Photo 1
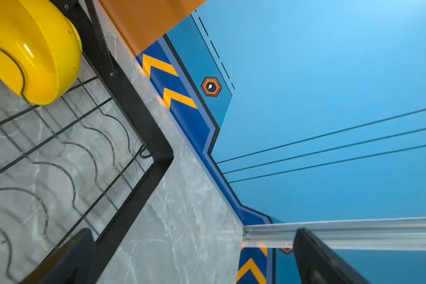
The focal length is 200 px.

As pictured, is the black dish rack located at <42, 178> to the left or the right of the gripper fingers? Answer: left
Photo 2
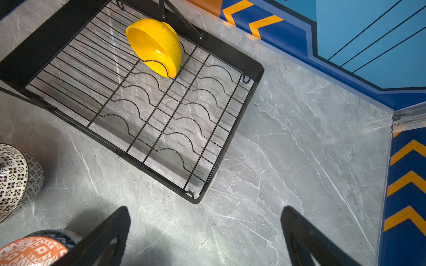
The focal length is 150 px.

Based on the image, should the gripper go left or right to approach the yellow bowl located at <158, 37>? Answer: left
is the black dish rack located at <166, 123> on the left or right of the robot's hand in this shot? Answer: left
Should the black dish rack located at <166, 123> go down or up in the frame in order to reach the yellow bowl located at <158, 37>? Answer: up
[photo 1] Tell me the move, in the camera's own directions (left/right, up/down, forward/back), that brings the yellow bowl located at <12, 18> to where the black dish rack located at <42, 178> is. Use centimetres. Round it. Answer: 2 to the right, 16 down, 2 forward
